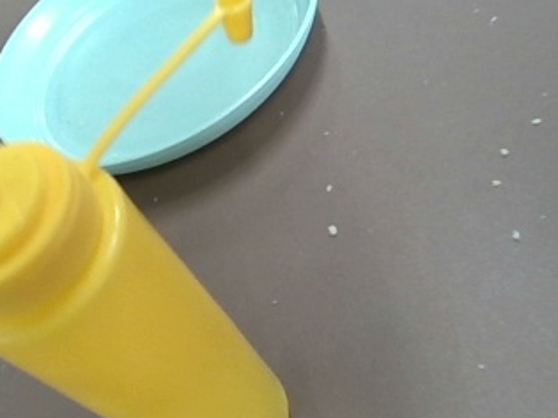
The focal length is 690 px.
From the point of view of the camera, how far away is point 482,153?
11.73 inches

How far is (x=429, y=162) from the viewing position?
303 millimetres

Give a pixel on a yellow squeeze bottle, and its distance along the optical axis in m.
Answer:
(96, 317), 0.140 m

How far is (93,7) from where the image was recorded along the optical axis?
1.430 ft

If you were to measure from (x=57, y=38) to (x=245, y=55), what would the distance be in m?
0.139

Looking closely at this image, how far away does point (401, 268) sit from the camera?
27.7 centimetres

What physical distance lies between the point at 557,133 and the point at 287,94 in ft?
0.414

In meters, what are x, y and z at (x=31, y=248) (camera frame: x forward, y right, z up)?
(0.128, -0.048, -0.008)

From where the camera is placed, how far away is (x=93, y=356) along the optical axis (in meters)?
0.147

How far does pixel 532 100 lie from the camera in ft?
1.006

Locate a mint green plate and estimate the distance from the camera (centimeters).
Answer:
(149, 32), 41.0 centimeters

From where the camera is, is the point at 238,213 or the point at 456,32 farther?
the point at 456,32

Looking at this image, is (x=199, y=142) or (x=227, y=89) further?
(x=227, y=89)

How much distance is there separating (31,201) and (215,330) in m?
0.076

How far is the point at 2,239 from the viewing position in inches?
4.94

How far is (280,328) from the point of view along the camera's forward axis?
0.276 metres

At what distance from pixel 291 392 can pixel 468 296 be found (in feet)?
0.245

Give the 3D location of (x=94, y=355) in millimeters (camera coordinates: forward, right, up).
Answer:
(147, -40, -32)

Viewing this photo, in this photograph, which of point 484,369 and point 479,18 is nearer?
point 484,369
